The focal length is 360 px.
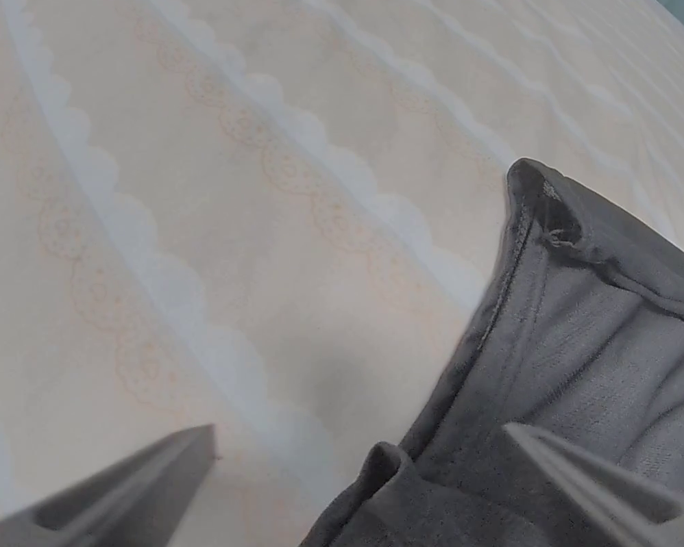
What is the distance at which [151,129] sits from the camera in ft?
0.41

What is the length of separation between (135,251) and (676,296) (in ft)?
0.78

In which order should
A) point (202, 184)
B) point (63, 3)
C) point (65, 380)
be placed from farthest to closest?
1. point (63, 3)
2. point (202, 184)
3. point (65, 380)

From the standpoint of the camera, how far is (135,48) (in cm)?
14.1

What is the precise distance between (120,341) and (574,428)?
0.15 metres

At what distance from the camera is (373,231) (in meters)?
0.13

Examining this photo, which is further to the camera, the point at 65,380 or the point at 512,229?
the point at 512,229

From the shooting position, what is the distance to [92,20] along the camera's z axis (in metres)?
0.14

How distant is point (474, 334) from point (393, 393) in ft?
0.12

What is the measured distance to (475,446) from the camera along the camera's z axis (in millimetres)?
101

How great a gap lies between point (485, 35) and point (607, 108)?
109 millimetres

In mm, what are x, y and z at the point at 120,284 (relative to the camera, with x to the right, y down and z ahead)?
(-69, 4, 101)

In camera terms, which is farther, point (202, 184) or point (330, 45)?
point (330, 45)

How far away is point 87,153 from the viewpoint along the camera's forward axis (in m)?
0.12

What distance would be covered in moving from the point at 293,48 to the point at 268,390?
0.16 meters

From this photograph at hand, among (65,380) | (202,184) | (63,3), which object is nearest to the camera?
(65,380)

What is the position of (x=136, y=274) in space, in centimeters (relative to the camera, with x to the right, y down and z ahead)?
(-6.5, 0.1, 10.4)

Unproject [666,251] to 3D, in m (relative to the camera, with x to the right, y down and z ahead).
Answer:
(0.168, -0.010, 0.144)

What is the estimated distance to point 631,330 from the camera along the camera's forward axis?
129 millimetres

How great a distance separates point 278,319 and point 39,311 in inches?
3.04

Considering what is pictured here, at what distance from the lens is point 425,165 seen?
0.15m

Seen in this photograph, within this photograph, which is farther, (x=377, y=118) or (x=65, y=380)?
(x=377, y=118)

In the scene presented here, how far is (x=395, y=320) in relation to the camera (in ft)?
0.38
